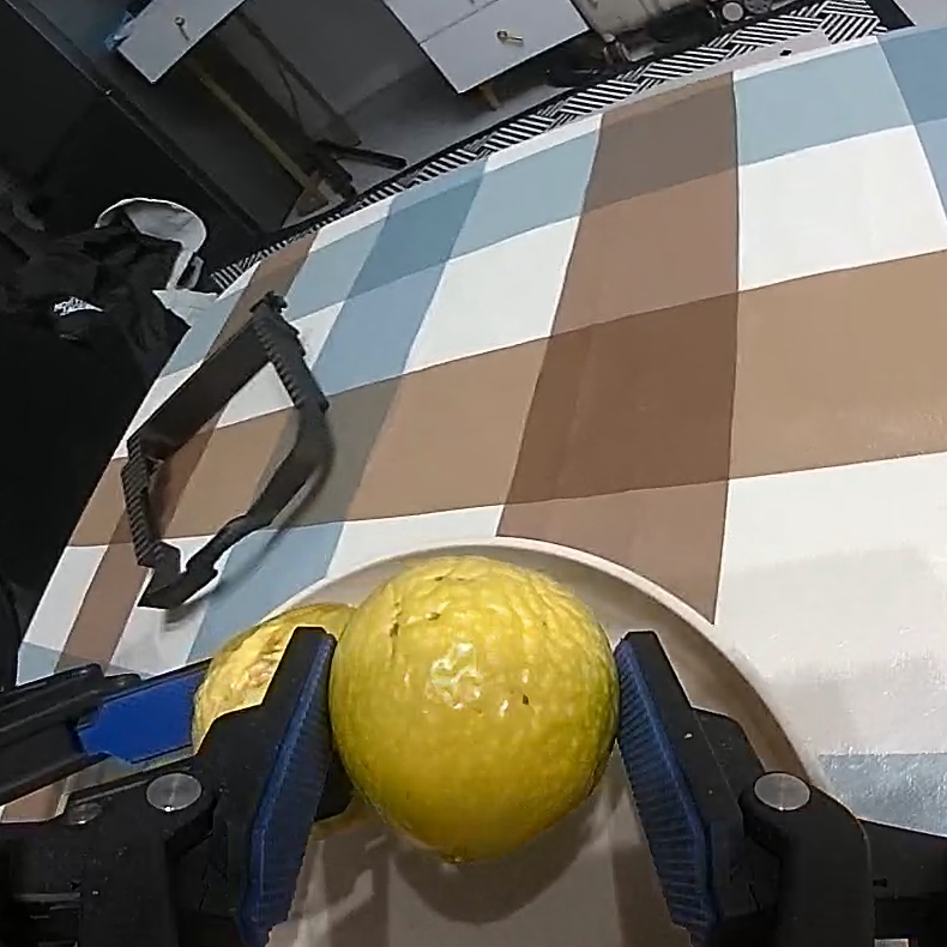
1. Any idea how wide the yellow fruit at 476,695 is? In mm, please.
45 mm
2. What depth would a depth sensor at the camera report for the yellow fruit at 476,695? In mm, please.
100 mm
